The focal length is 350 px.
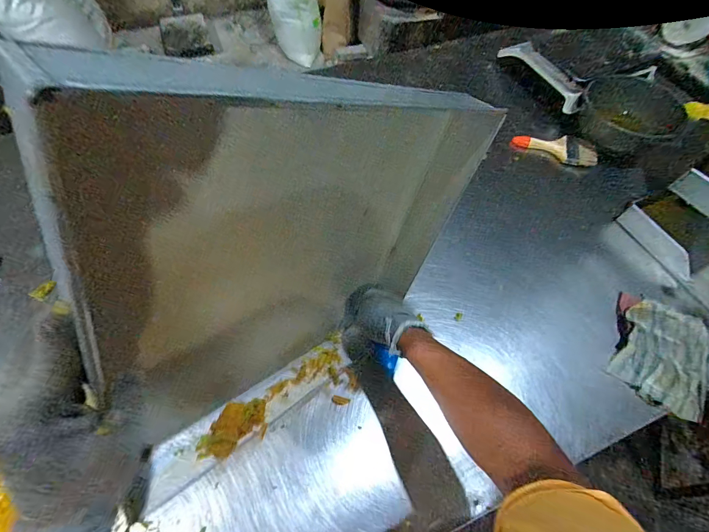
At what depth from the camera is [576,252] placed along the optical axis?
2.677 ft

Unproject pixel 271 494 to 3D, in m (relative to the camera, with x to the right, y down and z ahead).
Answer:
(-0.132, 0.364, 0.557)

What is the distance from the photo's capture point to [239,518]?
21.21 inches

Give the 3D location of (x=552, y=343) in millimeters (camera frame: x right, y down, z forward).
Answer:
(392, 153, 691)

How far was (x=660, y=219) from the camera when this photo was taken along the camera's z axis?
0.79 metres

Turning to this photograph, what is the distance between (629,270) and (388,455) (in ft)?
2.21

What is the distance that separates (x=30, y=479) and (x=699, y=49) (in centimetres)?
222.7

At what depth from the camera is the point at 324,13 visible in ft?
7.68

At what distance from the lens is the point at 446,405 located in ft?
1.47

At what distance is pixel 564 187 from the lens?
2.897 ft

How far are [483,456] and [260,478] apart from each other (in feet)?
1.21

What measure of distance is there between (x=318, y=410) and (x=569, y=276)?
0.62m

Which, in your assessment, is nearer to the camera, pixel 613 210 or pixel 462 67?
pixel 613 210

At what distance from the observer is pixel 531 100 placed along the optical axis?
1.12m

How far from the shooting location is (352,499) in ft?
1.83

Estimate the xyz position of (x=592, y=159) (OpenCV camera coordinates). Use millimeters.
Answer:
(640, -286, 937)

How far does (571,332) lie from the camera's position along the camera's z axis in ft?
2.33

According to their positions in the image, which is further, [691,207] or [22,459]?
[691,207]

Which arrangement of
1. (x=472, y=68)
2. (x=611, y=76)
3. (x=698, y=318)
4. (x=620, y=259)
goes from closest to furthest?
(x=698, y=318)
(x=620, y=259)
(x=611, y=76)
(x=472, y=68)

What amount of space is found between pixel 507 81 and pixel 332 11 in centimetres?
169.0

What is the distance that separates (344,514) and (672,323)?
72.7 centimetres

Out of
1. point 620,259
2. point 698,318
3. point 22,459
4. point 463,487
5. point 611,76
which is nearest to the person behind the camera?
point 22,459

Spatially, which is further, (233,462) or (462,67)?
(462,67)
